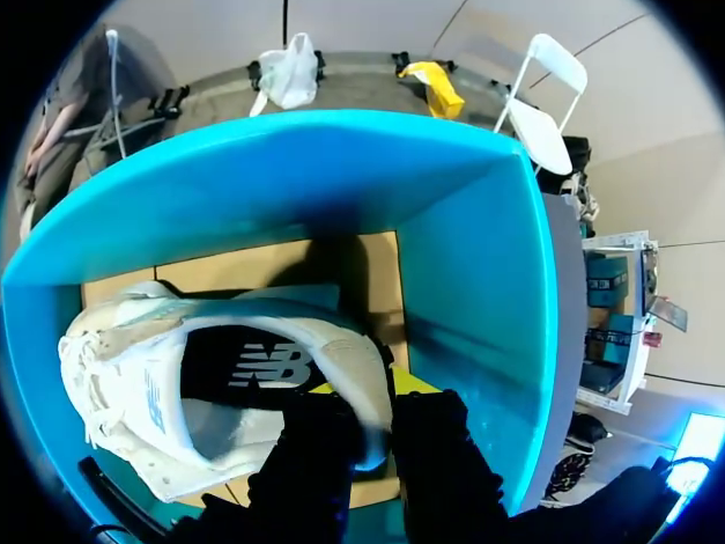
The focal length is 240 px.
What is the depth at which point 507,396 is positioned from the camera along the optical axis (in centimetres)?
8.0

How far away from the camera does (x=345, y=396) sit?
7.6cm

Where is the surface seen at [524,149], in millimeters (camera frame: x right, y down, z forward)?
(55, -43, 63)

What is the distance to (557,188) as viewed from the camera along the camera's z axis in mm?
1017

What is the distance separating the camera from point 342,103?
3.299 ft

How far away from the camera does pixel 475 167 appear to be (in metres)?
0.075

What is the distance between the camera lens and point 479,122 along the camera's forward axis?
1177mm

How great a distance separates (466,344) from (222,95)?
4.907 feet

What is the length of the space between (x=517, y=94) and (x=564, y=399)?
1947mm

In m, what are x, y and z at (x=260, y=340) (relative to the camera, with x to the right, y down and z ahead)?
(-0.060, 0.039, 0.129)

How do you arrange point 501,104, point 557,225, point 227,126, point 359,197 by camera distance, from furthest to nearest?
point 501,104
point 557,225
point 359,197
point 227,126

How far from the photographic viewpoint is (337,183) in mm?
84

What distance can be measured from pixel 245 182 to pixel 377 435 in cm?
9.5

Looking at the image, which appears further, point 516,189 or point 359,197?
point 359,197

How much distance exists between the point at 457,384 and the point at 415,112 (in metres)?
1.347

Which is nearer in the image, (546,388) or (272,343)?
(546,388)

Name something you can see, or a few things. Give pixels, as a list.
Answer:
- shoe [141, 389]

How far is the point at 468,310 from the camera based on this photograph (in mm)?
107
